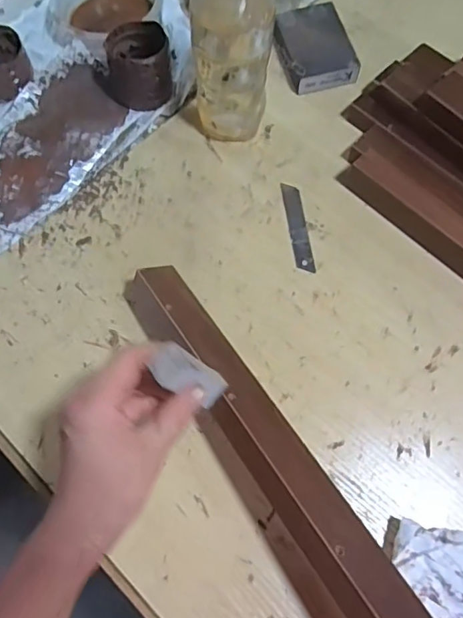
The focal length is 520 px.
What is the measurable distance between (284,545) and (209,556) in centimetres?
6.0

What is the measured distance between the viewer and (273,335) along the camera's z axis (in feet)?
1.554

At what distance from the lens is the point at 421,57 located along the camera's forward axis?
21.63 inches

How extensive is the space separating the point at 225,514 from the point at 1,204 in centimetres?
38.6

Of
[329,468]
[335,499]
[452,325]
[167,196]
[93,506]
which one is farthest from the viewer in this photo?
[167,196]

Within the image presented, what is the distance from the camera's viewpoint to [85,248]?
514 mm

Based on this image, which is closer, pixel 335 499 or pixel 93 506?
pixel 93 506

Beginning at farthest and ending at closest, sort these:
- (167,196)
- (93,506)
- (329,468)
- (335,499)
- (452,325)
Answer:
1. (167,196)
2. (452,325)
3. (329,468)
4. (335,499)
5. (93,506)

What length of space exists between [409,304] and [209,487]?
0.246 metres

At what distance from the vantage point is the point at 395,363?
46.2cm

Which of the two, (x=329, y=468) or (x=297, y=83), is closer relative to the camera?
(x=329, y=468)

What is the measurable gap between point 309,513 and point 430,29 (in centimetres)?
55.3

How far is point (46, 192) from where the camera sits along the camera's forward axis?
554 millimetres

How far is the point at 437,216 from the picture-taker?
48.7cm

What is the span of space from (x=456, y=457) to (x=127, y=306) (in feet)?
1.045

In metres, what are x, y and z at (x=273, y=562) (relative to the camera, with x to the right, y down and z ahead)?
(0.033, 0.198, 0.402)

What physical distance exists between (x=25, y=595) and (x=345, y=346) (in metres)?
0.311

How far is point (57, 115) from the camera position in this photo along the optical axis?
597mm

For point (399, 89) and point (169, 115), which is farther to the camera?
point (169, 115)

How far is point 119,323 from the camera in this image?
481mm

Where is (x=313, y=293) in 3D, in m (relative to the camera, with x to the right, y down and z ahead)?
(0.078, -0.014, 0.489)

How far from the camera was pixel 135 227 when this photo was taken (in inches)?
20.52

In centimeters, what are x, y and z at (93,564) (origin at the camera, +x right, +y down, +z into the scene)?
(-8.3, 15.3, 30.9)
